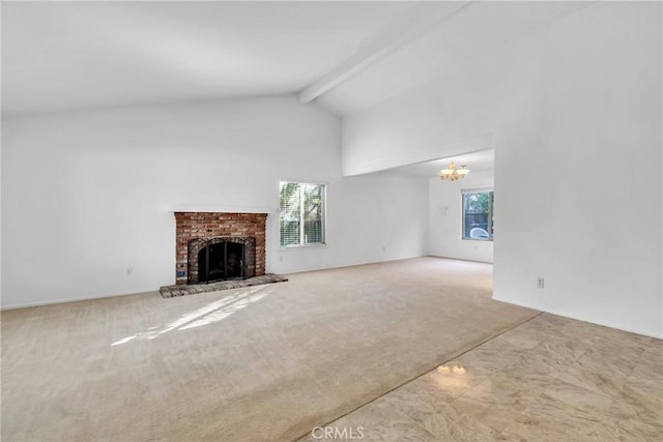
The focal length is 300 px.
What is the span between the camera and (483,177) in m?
8.30

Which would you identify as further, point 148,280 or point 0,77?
point 148,280

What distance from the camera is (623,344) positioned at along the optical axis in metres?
2.96

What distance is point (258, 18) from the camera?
3.05m

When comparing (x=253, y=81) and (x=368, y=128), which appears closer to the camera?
(x=253, y=81)

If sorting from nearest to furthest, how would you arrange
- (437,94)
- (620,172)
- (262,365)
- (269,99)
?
(262,365), (620,172), (437,94), (269,99)

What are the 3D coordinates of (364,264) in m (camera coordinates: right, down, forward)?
(0.85, 1.13, 7.85)

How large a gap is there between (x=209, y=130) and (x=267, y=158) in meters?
1.24

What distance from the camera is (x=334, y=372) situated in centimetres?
241

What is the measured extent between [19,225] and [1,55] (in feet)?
8.91

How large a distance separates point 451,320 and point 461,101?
3402 millimetres

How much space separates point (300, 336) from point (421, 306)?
185 centimetres

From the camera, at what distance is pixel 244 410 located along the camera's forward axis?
1.94m

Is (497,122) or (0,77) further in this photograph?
(497,122)

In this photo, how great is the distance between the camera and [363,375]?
2.36 meters

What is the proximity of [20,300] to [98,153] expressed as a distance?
7.49 ft

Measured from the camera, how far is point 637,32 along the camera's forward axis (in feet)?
10.6

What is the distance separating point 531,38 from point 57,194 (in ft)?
22.7

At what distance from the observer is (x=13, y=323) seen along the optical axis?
3.55 metres

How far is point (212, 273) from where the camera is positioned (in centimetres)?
577

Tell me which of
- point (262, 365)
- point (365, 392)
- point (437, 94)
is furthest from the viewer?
point (437, 94)

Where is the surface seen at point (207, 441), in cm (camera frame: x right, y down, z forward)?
(-68, 121, 166)

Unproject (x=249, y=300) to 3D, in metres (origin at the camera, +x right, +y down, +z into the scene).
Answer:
(-1.22, 1.18, 4.50)
